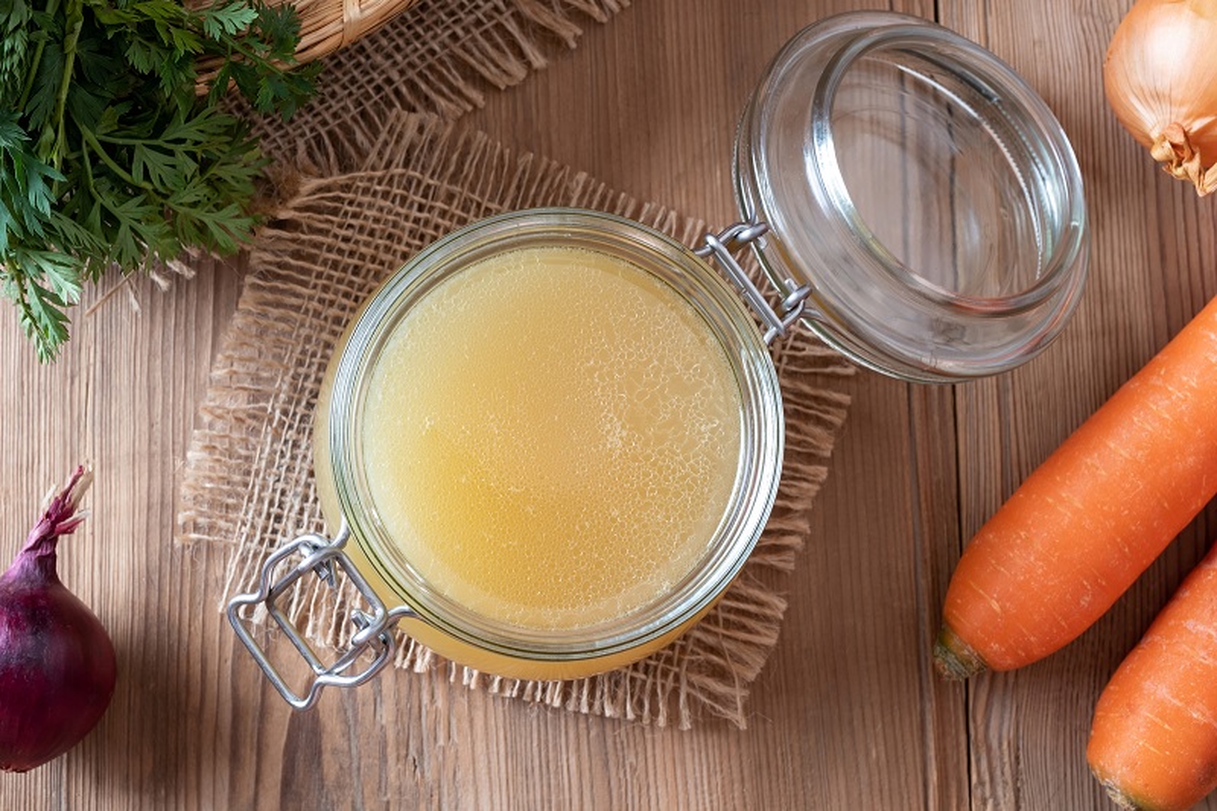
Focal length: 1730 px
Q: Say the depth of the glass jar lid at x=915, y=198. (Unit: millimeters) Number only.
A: 436
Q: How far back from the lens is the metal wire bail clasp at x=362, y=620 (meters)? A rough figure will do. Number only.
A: 0.38
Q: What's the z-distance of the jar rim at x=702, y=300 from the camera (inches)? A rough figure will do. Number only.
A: 15
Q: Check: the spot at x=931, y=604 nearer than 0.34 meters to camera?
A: no
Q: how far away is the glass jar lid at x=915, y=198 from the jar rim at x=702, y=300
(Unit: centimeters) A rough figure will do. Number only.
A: 8
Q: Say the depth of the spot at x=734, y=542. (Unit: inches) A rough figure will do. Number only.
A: 15
